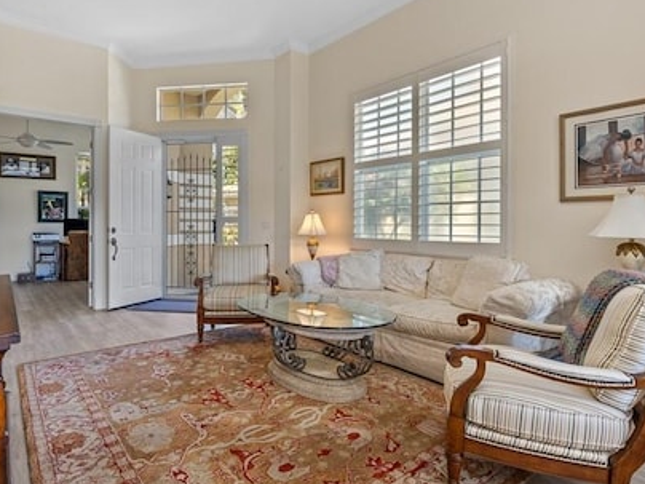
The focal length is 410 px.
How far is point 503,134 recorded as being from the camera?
139 inches

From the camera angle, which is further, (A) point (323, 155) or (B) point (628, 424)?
(A) point (323, 155)

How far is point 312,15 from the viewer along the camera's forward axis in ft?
14.5

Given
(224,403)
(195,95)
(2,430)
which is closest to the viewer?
(2,430)

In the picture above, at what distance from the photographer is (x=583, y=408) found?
171 centimetres

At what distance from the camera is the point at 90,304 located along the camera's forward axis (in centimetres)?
491

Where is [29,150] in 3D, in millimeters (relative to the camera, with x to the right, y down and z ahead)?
(-5458, -1691, 6930)

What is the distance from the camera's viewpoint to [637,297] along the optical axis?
1.75 metres

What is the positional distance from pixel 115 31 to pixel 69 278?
4705 mm

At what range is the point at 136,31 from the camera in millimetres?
4505

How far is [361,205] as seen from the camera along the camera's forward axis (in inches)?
186

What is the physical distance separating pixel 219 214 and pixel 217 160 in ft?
2.46

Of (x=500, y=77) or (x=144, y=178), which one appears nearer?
(x=500, y=77)

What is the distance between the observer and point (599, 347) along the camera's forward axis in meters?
1.86

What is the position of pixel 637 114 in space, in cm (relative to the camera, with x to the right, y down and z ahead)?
(203, -85, 290)

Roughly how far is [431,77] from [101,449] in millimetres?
3912

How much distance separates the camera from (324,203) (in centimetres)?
511

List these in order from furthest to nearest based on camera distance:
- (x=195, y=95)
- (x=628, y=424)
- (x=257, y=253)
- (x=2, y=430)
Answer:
(x=195, y=95) → (x=257, y=253) → (x=628, y=424) → (x=2, y=430)

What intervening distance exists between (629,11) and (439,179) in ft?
5.65

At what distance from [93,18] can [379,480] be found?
5023 millimetres

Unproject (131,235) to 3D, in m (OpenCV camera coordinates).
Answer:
(-2.46, -0.09, 4.98)

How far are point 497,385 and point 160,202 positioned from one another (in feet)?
15.5

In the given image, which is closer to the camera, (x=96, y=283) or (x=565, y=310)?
(x=565, y=310)
